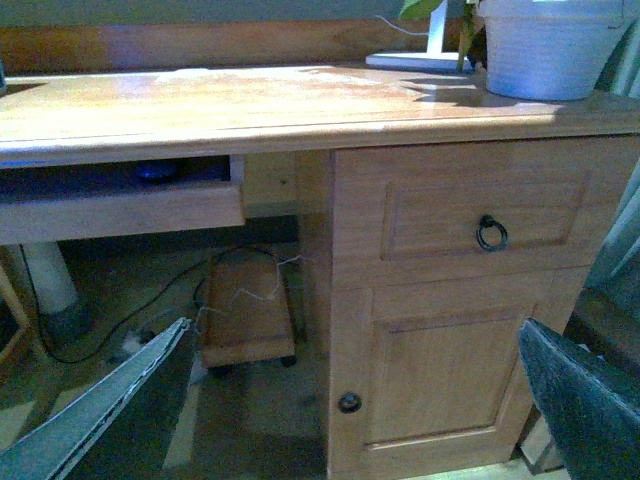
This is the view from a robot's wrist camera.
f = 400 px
In the photo, the mouse is found to the left of the gripper.
The lateral shift required before the jaws line up with the tray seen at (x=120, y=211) is 21.9 centimetres to the left.
The camera sees the tray at a depth of 41.6 centimetres.
